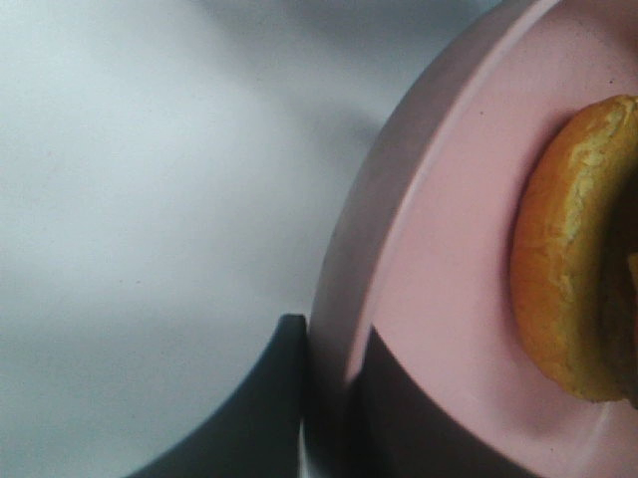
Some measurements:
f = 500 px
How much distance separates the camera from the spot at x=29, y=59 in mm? About 181 millimetres
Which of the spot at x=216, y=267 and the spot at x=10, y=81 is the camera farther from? The spot at x=216, y=267
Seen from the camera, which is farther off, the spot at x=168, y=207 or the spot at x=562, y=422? The spot at x=168, y=207
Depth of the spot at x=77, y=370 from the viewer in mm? About 211 millimetres
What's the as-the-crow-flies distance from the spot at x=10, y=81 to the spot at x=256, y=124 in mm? About 100 millimetres
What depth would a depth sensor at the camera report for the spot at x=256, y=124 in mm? About 239 millimetres
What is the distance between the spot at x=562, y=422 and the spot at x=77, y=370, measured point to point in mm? About 187 millimetres
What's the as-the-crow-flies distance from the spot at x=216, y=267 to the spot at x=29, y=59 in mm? About 114 millimetres
